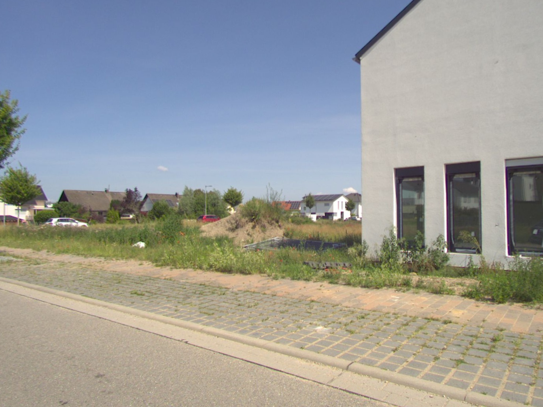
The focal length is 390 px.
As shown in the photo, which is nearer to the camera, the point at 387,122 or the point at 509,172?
the point at 509,172

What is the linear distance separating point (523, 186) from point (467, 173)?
4.23ft

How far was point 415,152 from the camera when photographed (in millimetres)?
10527

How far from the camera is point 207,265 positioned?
971 cm

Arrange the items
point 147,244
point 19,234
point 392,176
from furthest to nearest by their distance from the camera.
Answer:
1. point 19,234
2. point 147,244
3. point 392,176

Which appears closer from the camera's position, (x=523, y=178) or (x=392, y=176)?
(x=523, y=178)

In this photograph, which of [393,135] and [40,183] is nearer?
[393,135]

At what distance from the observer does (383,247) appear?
11035 mm

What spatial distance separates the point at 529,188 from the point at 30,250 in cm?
1789

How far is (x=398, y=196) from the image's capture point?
36.2 feet

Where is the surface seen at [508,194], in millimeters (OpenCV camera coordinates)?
(5666, -218, 9132)

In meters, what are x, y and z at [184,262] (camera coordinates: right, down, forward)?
(-2.28, 1.52, 10.46)

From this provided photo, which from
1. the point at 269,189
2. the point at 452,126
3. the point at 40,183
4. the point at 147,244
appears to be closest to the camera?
the point at 452,126

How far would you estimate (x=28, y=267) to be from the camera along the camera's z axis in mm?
11146

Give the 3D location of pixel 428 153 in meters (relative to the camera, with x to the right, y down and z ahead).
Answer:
(4.18, -1.30, 10.28)

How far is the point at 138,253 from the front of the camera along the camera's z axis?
46.4ft

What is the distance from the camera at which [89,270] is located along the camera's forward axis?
1008 centimetres

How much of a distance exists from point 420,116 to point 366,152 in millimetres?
1798

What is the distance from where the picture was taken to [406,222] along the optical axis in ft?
36.1

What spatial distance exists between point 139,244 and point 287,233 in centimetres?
615

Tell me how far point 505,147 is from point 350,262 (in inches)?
184

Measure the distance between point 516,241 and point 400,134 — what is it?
392 cm

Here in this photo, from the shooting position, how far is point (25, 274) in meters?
9.63
